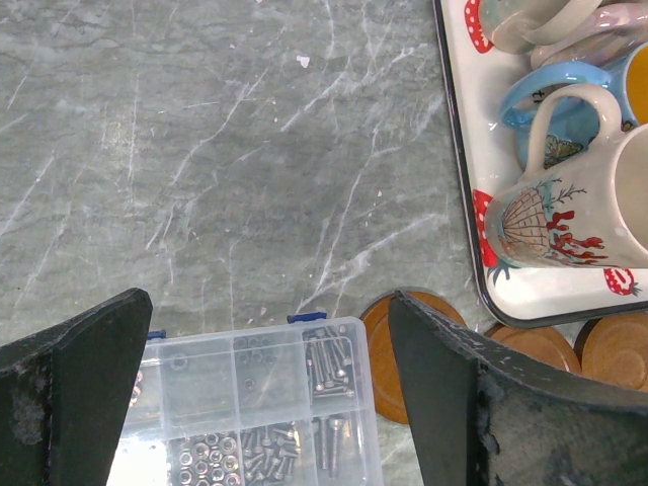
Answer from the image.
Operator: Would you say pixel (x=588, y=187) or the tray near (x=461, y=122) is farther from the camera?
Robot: the tray near (x=461, y=122)
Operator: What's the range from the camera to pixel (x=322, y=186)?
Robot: 37.9 centimetres
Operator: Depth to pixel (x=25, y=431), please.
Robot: 7.1 centimetres
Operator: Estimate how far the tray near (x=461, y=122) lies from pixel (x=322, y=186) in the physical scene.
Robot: 14.4 centimetres
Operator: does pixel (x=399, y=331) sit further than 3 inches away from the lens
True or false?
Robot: true
